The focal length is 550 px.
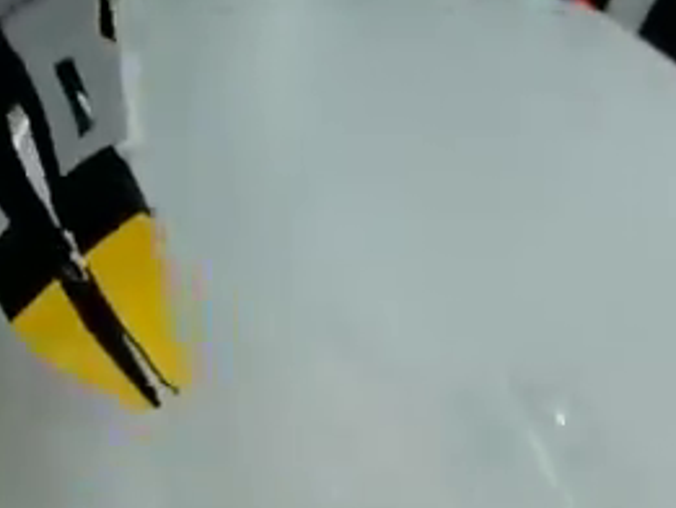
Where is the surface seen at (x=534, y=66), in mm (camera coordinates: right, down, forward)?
(267, -283, 735)

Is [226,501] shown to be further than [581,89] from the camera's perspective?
No

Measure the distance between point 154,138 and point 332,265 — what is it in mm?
199

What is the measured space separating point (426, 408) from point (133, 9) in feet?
2.153

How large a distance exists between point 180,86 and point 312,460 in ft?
1.270

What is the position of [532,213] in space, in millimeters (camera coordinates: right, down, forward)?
(156, -35, 427)

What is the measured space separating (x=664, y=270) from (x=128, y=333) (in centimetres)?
41.7

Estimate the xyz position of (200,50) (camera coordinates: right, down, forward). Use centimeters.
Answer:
(-16.4, -22.1, 56.8)

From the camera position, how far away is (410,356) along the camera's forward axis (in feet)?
0.972

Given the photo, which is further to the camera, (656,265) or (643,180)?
(643,180)

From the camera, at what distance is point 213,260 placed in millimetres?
332

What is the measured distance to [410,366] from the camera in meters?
0.290

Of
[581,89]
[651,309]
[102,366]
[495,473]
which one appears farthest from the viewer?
[581,89]

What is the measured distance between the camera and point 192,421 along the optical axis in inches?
9.82

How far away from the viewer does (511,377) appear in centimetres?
29.4

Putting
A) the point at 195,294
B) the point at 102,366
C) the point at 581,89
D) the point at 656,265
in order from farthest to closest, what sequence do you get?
the point at 581,89 > the point at 656,265 > the point at 195,294 > the point at 102,366

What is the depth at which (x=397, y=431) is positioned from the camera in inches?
10.20

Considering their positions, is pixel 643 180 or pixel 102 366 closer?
pixel 102 366

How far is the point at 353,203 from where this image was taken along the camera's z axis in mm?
395

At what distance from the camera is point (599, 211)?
0.453m

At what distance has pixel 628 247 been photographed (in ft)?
1.368

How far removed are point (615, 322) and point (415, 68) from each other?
400 millimetres

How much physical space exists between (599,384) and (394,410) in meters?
0.132
